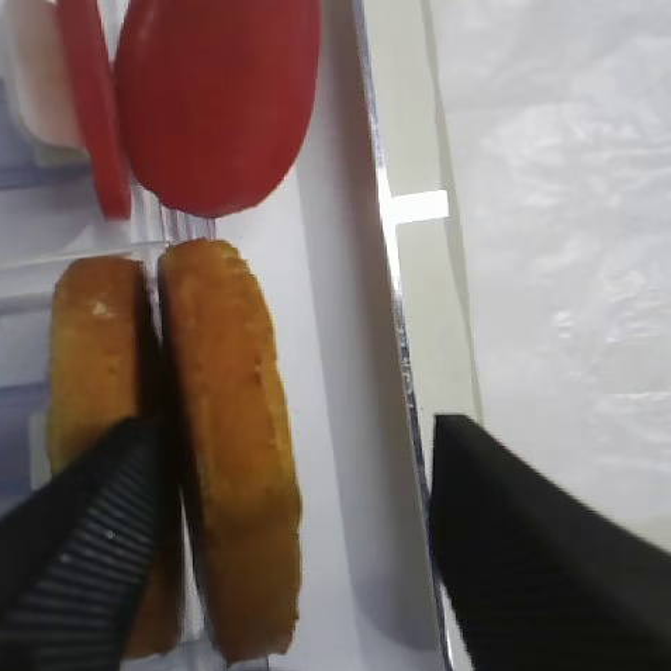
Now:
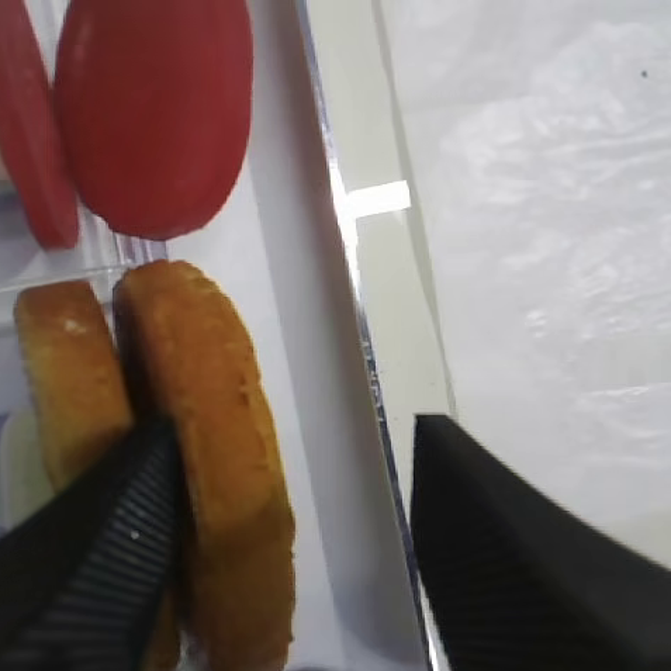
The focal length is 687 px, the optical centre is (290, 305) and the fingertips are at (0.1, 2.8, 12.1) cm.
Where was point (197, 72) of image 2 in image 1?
[265, 54]
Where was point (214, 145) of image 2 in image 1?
[277, 126]
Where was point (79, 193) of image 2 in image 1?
[132, 168]
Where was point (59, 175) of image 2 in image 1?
[119, 148]
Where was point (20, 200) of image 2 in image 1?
[90, 167]
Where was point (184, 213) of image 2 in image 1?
[238, 191]
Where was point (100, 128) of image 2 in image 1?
[160, 106]
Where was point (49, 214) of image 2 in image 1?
[117, 182]
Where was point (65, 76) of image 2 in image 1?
[127, 56]
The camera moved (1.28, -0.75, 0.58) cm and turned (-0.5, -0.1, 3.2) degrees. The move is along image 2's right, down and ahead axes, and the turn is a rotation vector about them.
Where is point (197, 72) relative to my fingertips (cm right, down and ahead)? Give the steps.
In image 1: (265, 54)
Lens distortion: small
With the camera's turn undone = (265, 54) rotated by (0.5, 0.1, -3.2) degrees = (252, 49)
Shift in x = 252 - 197 = 55 px
Pixels from centre = 252 - 290 = -38 px
Depth = (focal length · move right - pixels from centre · move ahead) / shift = (687 · 1.28 - (-38) · 0.58) / 55 = (879.36 - (-22.04)) / 55 = 901.4 / 55 = 16.4 cm
Right of the camera = (x - centre x) · depth / focal length = (197 - 290) · 16.4 / 687 = -2.2 cm
Down from the camera = (y - centre y) · depth / focal length = (72 - 305) · 16.4 / 687 = -5.6 cm
Offset = (right, down, depth) - fingertips = (-2.2, -5.6, 16.4) - (0.1, 2.8, 12.1) = (-2.3, -8.4, 4.3) cm
Between the fingers? no
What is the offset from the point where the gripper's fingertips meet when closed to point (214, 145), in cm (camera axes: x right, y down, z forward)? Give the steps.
In image 1: (277, 126)
Lens distortion: small
With the camera's turn undone = (277, 126) rotated by (0.5, 0.1, -3.2) degrees = (268, 121)
Shift in x = 268 - 214 = 54 px
Pixels from centre = 268 - 290 = -22 px
Depth = (focal length · move right - pixels from centre · move ahead) / shift = (687 · 1.28 - (-22) · 0.58) / 54 = (879.36 - (-12.76)) / 54 = 892.12 / 54 = 16.5 cm
Right of the camera = (x - centre x) · depth / focal length = (214 - 290) · 16.5 / 687 = -1.8 cm
Down from the camera = (y - centre y) · depth / focal length = (145 - 305) · 16.5 / 687 = -3.8 cm
Offset = (right, down, depth) - fingertips = (-1.8, -3.8, 16.5) - (0.1, 2.8, 12.1) = (-1.9, -6.6, 4.4) cm
Between the fingers? no
